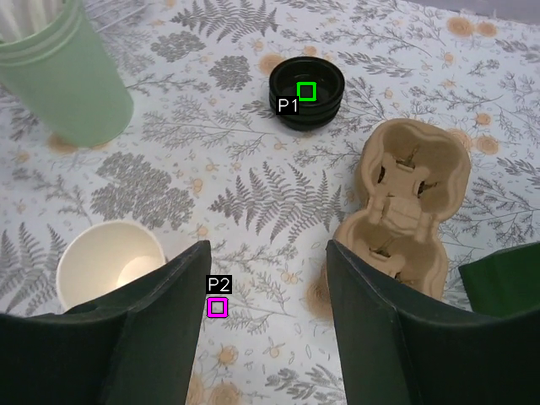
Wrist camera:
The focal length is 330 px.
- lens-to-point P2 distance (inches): 14
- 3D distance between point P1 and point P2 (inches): 11
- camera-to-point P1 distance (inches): 16
